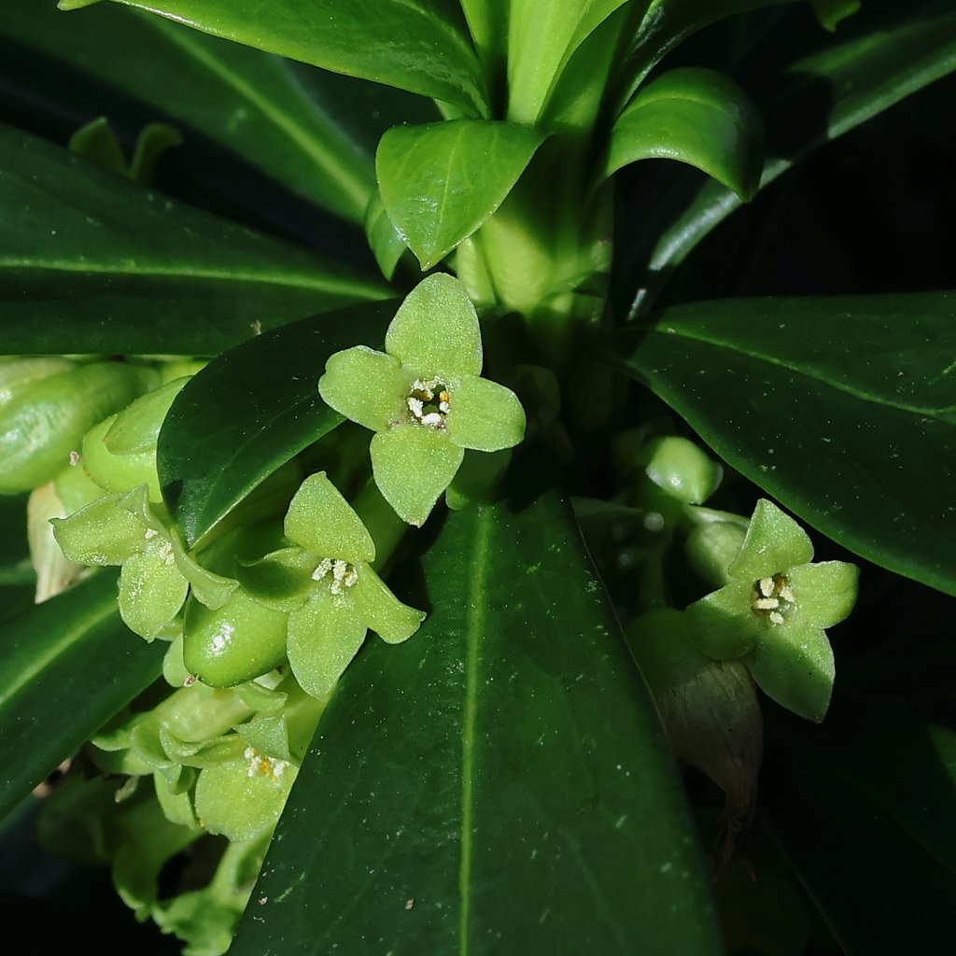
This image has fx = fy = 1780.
If you measured straight from the glossy green leaf located at 490,775 to the flower petal located at 323,640 with a ruler, what would you get, in millimeters?
12 mm
Check whether the distance from the camera to the glossy green leaf located at 490,775 exceeds 60 mm. Write 1 for yes and 0 for no.
1
how far is the spot at 899,654 from the spot at 106,181 in real life
(in millimeters)
59 mm
What's the range from the camera to the flower petal located at 323,640, in millimeters?
91 mm
Please compare the spot at 565,47 and the spot at 899,654 and say which is nearer to the camera.
The spot at 565,47
How far does the camera sit from the spot at 513,301, in millimeters?
103 mm
